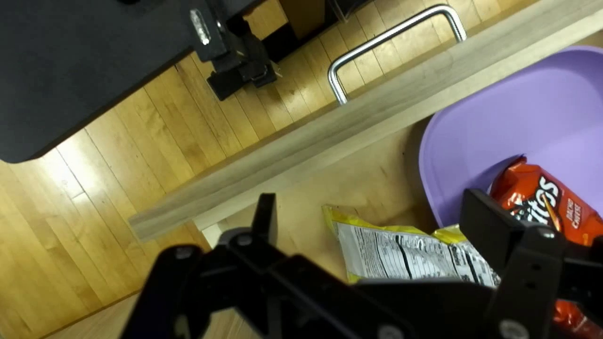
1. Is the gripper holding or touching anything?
The gripper doesn't appear to be holding anything, though its fingers are above the snack bags.
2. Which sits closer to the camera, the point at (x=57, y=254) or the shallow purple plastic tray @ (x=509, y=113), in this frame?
shallow purple plastic tray @ (x=509, y=113)
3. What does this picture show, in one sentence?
It shows a black gripper above an open wooden drawer that has snack bags and a purple container in it.
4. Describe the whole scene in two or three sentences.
A camera looks down into an open wooden drawer with a metal handle, above a light wooden floor. A yellow and silver snack bag lies in the drawer beside a purple plastic container with a red snack bag in it. Black gripper parts fill the bottom of the view, and a dark flat surface with a black mechanical part is at the upper left.
